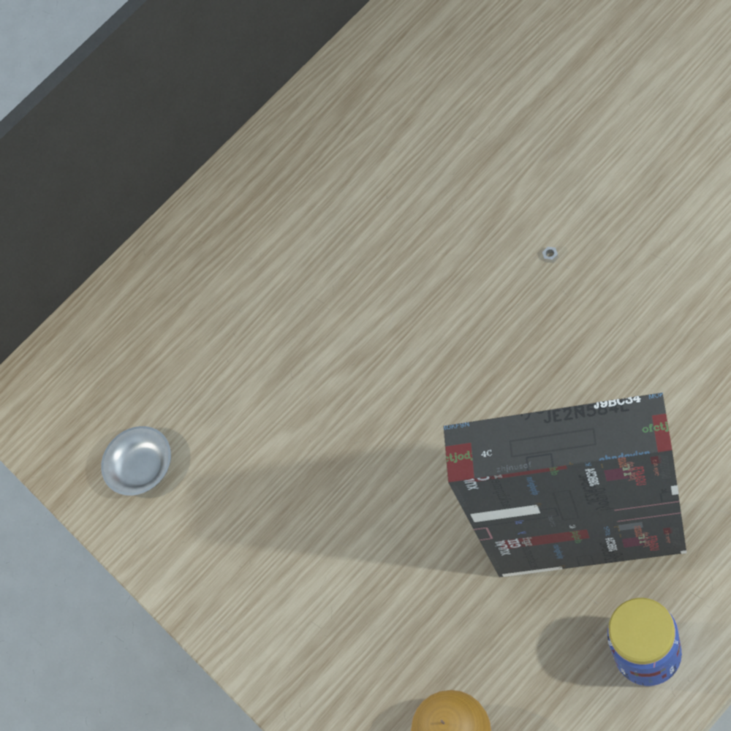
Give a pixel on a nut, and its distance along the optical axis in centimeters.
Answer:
(551, 258), 159.7 centimeters

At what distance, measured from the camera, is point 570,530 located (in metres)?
1.34

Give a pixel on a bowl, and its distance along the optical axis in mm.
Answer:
[136,460], 1622 mm

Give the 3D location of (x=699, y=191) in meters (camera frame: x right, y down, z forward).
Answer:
(0.387, -0.202, 1.598)

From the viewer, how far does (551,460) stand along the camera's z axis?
1198 mm

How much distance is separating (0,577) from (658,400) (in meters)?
1.51

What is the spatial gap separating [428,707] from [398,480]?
0.28 metres

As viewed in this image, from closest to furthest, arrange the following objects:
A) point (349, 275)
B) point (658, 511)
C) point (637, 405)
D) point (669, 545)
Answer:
point (637, 405) < point (658, 511) < point (669, 545) < point (349, 275)

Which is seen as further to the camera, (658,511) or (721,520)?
(721,520)

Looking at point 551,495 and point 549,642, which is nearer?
point 551,495

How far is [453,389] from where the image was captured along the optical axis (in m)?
1.56

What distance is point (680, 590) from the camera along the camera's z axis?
1401 millimetres

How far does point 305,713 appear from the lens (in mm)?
1442

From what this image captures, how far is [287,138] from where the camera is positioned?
70.14 inches

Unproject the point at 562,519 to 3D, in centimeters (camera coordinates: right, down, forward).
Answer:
(18.7, 14.6, 131.0)

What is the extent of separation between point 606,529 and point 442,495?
0.23 m

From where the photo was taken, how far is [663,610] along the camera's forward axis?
130.2 centimetres

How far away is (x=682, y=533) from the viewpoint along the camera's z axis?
1.36m

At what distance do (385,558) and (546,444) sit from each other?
350mm
